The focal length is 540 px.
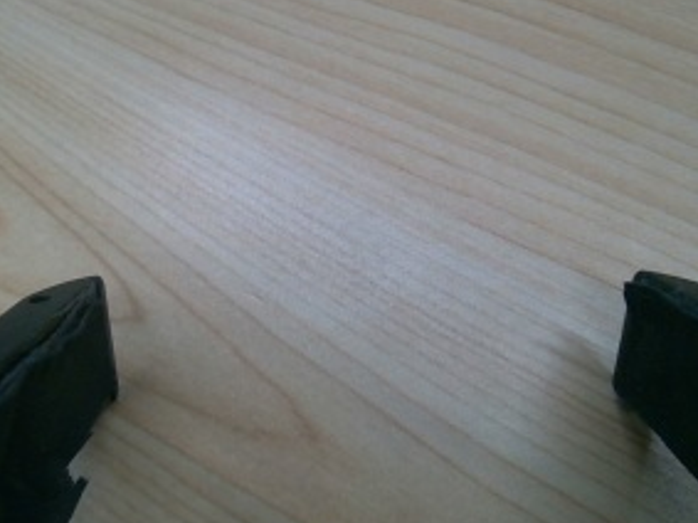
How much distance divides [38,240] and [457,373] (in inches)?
3.49

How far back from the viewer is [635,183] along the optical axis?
121mm

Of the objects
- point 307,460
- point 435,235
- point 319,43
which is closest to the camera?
point 307,460

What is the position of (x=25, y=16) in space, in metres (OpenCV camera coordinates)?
(-0.087, -0.066, 0.137)

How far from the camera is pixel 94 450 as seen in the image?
91 mm

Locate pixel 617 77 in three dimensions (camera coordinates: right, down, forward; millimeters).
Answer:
(66, -45, 135)

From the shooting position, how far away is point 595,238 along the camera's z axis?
0.376ft

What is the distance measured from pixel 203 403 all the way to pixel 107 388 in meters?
0.02

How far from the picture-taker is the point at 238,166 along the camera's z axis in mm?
118

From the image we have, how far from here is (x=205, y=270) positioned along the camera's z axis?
10.7 cm

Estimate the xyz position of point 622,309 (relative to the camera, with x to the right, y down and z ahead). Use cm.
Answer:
(5.3, 0.9, 10.8)

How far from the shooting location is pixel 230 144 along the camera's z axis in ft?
0.40

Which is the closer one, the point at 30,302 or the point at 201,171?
the point at 30,302

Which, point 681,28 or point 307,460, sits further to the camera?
point 681,28

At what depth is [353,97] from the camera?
5.07 inches

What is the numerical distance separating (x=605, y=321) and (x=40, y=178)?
122 mm

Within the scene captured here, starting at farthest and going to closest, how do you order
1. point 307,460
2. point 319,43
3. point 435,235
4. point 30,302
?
point 319,43, point 435,235, point 307,460, point 30,302

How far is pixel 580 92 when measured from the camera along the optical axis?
133 mm

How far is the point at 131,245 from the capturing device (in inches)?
4.27

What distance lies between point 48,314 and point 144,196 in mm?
51

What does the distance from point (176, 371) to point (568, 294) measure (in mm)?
77

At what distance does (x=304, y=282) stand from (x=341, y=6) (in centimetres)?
8.2
